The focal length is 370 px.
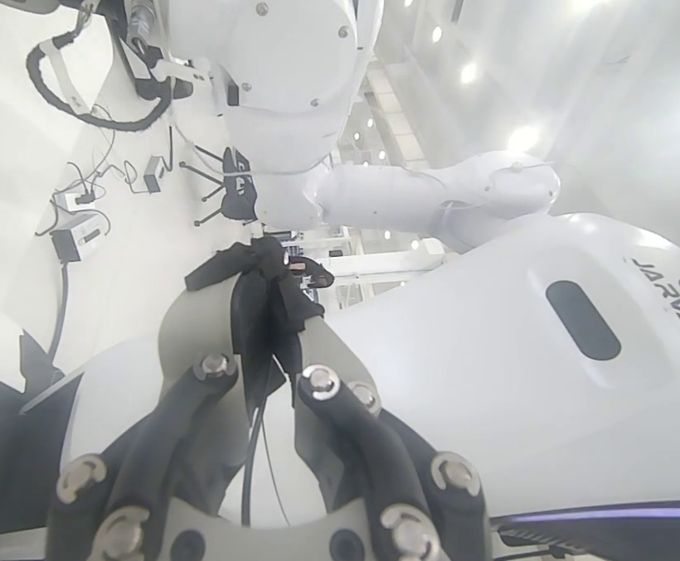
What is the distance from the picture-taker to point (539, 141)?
4566 millimetres

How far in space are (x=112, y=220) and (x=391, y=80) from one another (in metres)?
5.495

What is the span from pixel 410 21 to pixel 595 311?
6719mm

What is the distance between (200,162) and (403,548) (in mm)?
3810

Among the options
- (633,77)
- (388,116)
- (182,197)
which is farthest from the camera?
(388,116)

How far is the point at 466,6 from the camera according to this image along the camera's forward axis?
16.611 feet

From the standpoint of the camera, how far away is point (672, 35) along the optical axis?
137.20 inches

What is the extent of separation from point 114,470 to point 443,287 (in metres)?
0.340

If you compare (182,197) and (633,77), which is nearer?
(182,197)

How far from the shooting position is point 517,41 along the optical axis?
4561 millimetres

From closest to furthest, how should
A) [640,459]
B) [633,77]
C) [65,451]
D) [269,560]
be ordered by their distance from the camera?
[269,560], [640,459], [65,451], [633,77]

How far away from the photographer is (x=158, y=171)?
231.4 cm

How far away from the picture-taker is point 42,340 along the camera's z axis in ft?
3.665

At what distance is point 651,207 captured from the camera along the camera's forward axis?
382.9cm

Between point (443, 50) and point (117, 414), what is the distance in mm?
6296

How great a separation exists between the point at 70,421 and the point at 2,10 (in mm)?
406

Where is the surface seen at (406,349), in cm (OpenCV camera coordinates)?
(5.5, 6.2, 34.4)

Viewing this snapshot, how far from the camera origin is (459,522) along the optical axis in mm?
70

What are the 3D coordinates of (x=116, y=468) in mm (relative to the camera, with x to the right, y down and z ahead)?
(-45, 38, 67)

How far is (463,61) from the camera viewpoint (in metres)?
5.231

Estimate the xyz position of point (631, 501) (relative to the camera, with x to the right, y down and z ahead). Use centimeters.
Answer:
(18.6, 14.6, 27.9)

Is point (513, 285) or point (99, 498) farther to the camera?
point (513, 285)

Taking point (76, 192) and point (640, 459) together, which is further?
point (76, 192)
